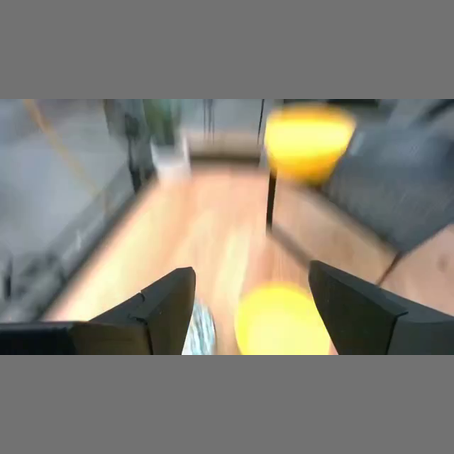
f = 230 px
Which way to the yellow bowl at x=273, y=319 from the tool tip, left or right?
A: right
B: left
A
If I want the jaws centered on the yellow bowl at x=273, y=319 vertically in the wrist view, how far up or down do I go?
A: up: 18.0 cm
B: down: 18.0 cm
B
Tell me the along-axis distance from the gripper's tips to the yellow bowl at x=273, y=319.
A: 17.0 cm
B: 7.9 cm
A
